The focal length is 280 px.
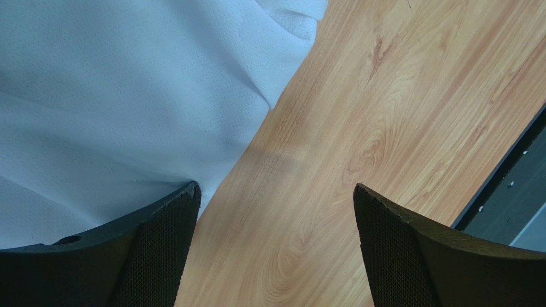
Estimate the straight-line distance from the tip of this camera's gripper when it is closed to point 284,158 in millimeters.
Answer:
29

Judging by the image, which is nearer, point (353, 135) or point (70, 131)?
point (70, 131)

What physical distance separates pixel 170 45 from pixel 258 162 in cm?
7.8

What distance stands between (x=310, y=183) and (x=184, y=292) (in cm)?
11.5

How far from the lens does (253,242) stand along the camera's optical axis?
0.193 m

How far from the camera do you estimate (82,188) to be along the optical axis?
0.129 m

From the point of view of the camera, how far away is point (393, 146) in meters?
0.205

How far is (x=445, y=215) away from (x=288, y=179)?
0.195m

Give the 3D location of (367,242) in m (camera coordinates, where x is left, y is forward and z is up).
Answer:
(-0.041, 0.124, -0.039)

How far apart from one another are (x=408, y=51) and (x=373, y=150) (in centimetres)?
6.8

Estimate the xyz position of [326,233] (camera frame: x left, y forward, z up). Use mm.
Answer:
(-40, 218, -61)

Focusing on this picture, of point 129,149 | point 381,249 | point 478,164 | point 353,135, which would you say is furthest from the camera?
point 478,164

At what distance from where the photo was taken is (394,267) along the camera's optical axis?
0.318ft

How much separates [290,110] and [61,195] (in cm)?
12.1

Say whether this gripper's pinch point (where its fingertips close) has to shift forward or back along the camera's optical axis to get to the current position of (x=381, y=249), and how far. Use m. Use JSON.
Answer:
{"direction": "back", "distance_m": 0.041}

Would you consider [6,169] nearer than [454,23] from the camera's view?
Yes

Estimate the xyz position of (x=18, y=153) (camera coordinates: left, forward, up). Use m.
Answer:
(0.107, 0.114, 0.001)

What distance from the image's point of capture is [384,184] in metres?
0.219

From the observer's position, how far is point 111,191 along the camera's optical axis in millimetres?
135

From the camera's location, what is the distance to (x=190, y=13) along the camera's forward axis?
113 millimetres

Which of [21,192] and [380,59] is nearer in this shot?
[21,192]

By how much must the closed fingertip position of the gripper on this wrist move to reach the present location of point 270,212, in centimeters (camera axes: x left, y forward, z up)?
(0.4, 3.7, -1.8)

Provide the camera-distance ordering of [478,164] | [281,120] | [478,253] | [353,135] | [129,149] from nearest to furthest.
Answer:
[478,253] → [129,149] → [281,120] → [353,135] → [478,164]

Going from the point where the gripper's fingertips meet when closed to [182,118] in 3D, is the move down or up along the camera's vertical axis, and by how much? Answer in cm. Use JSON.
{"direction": "up", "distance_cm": 3.7}

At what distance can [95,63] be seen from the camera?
4.37 inches

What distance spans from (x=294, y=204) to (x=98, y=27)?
144 millimetres

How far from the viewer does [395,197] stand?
232 millimetres
